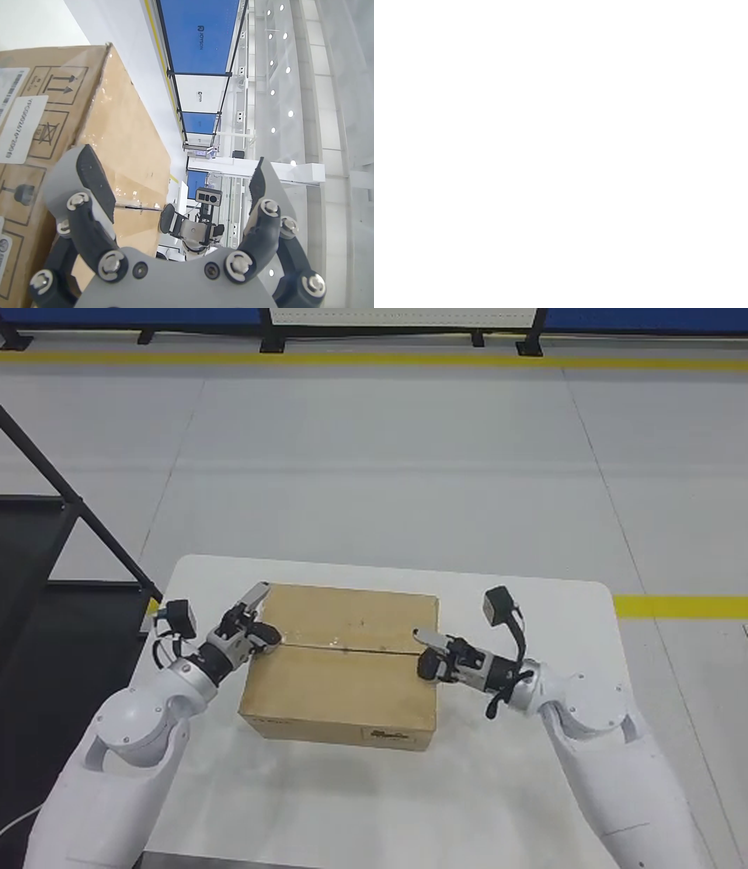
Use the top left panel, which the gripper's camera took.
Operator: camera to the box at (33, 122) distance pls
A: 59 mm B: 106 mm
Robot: B
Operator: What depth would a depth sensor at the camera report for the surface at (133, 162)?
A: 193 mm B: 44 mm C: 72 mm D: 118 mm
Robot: A
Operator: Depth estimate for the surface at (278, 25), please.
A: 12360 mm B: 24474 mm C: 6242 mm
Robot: C
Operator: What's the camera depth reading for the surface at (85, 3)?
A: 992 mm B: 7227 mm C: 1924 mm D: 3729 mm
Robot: A
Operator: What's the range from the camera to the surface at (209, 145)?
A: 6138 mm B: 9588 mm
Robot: A
